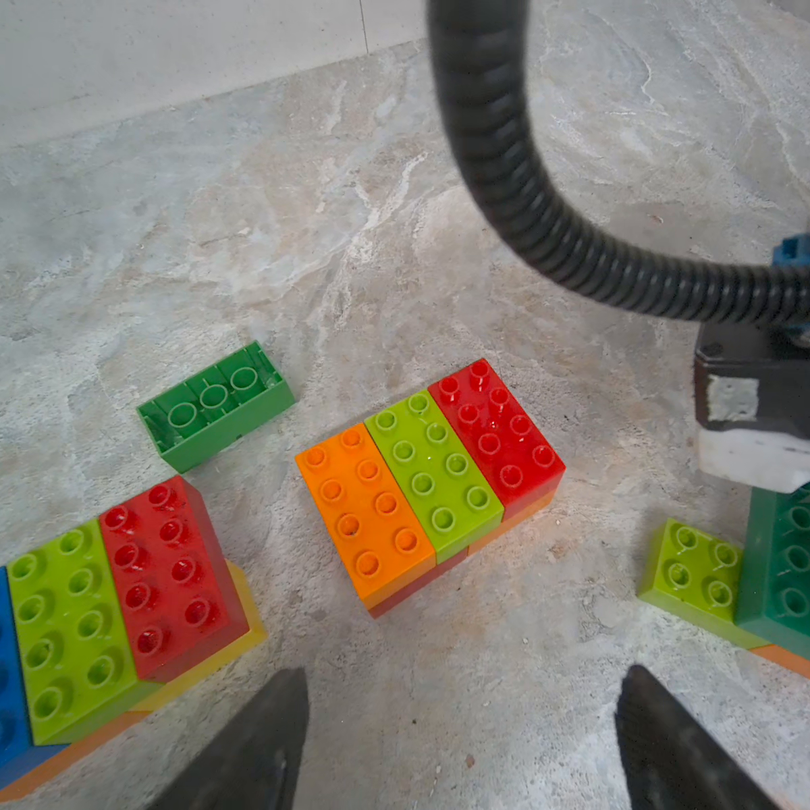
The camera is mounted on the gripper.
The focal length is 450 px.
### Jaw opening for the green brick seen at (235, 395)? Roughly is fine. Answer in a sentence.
From the image, the width of the green brick seen at (235, 395) is estimated at 0.04m.

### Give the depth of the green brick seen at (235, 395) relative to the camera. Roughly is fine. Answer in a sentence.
Seen from the camera, the green brick seen at (235, 395) lies at a depth of 0.23m.

